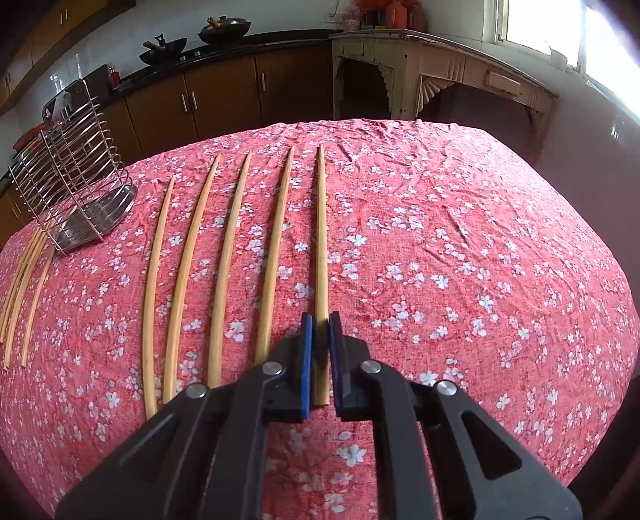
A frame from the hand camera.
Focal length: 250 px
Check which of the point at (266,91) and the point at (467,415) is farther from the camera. The point at (266,91)
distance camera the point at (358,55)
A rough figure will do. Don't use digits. Sixty-four centimetres
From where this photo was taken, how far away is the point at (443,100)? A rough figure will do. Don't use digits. Fifty-nine centimetres
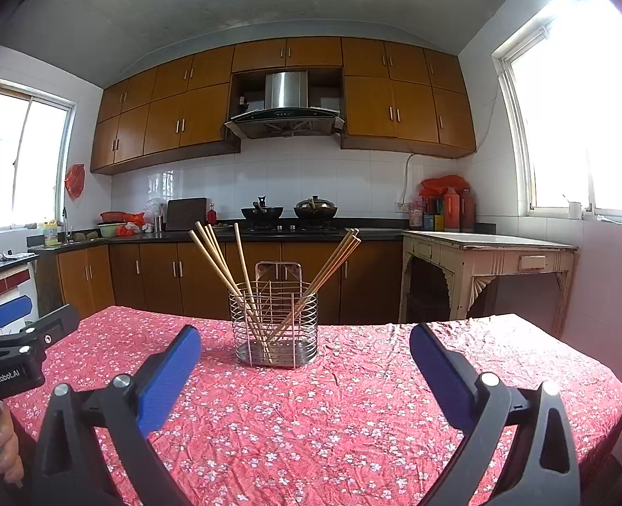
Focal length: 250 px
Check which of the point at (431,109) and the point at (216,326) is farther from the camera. The point at (431,109)
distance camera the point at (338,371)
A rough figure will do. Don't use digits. Thirty-eight centimetres
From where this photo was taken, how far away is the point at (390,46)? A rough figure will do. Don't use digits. One hundred fifty-one centimetres
